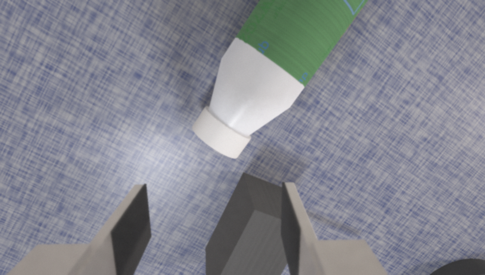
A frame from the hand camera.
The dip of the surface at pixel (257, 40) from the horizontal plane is 41 degrees.
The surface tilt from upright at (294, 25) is 76 degrees.
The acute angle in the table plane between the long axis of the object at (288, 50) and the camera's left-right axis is 55 degrees.
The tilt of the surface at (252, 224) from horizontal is 0 degrees.
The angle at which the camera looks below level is 71 degrees.
